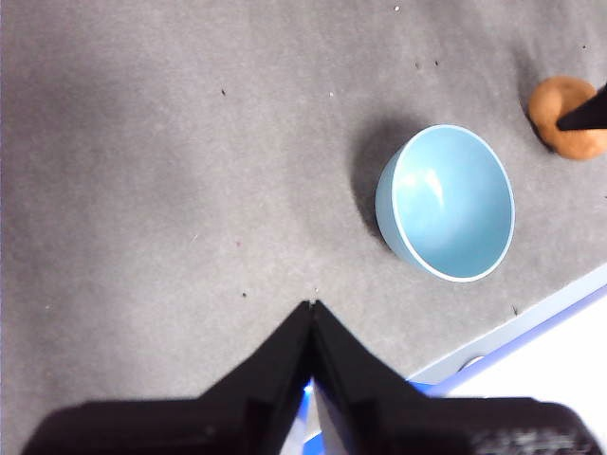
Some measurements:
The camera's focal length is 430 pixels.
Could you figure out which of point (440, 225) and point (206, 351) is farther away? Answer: Point (440, 225).
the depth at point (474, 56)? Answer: Around 43.5 cm.
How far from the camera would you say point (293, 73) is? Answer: Around 34.5 cm.
